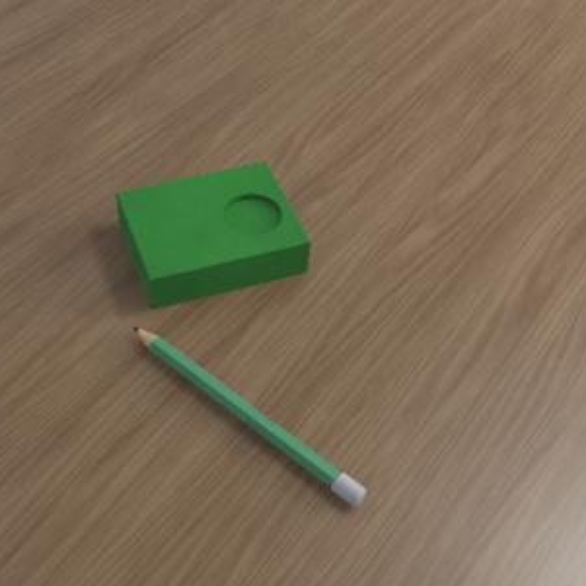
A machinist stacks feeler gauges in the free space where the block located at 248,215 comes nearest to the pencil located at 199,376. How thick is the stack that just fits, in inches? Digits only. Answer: 0.6
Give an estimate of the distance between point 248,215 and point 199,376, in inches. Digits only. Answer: 3.8
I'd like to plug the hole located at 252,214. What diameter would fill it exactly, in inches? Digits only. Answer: 1.2
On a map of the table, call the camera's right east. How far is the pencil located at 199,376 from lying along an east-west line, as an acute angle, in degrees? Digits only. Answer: 39
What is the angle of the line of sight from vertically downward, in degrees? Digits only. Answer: 42
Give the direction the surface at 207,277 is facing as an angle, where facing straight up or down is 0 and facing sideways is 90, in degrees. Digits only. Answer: 89
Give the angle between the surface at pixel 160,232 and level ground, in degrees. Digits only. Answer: 0
